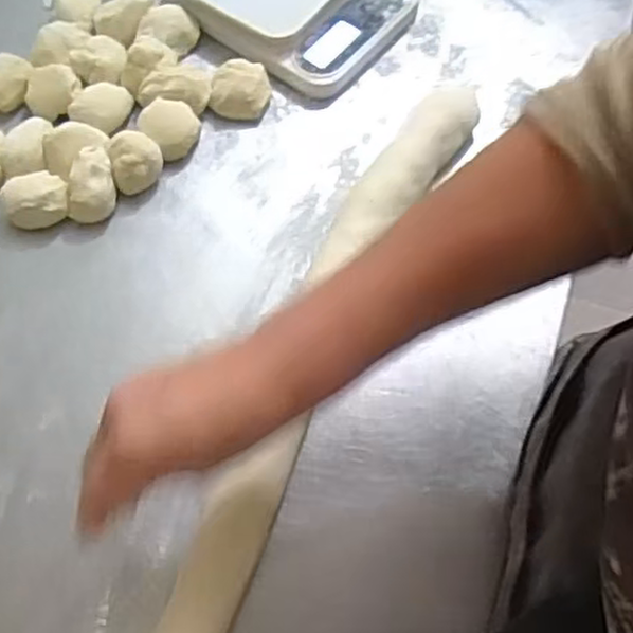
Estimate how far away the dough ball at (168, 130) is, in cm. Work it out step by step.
Opposite edges: (150, 102), (190, 151)
Physical size ≈ 5.1 cm
Size in the image = sqrt((190 - 150)^2 + (151 - 102)^2) = 63 px
Focal length ≈ 790 px
Distance from the camera = focal length * physical size / size in the image = 790 * 5.1 / 63 = 64.0 cm
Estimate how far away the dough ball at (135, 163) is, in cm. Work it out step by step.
Opposite edges: (133, 130), (133, 196)
Physical size ≈ 5.1 cm
Size in the image = 196 - 130 = 66 px
Distance from the camera = focal length * physical size / size in the image = 790 * 5.1 / 66 = 61.0 cm
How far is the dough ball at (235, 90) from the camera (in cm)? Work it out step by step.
Opposite edges: (210, 90), (271, 90)
Physical size ≈ 5.0 cm
Size in the image = 271 - 210 = 61 px
Distance from the camera = focal length * physical size / size in the image = 790 * 5.0 / 61 = 64.8 cm
